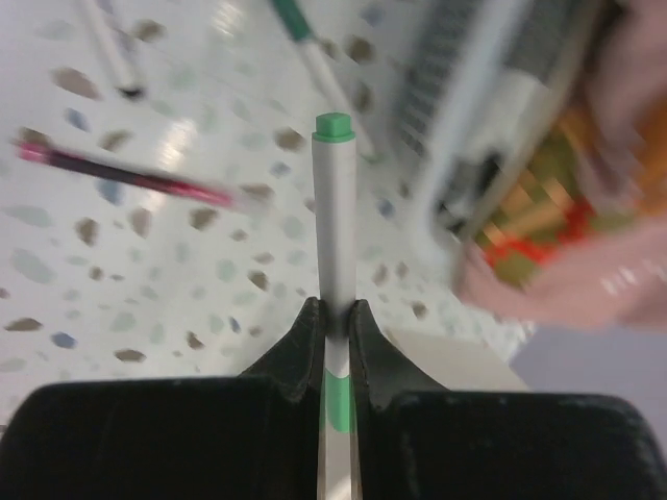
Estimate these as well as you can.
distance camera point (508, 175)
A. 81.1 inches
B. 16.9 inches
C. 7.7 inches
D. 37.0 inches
C

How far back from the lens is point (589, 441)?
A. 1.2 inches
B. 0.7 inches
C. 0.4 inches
A

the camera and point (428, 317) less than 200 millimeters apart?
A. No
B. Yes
A

